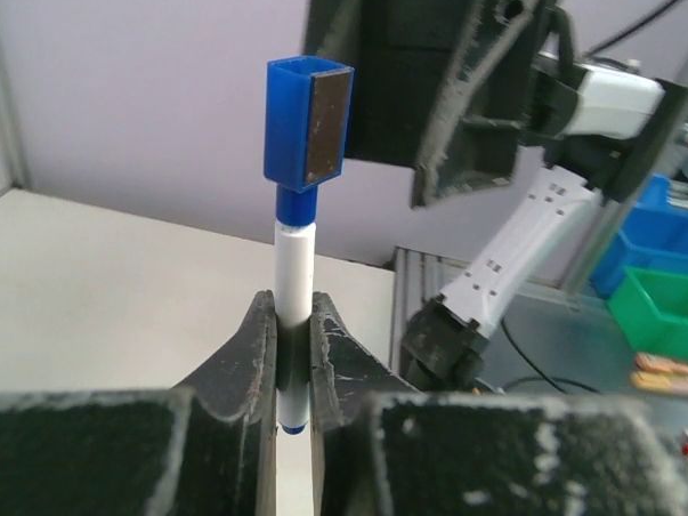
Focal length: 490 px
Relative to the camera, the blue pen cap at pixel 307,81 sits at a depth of 0.09 m.
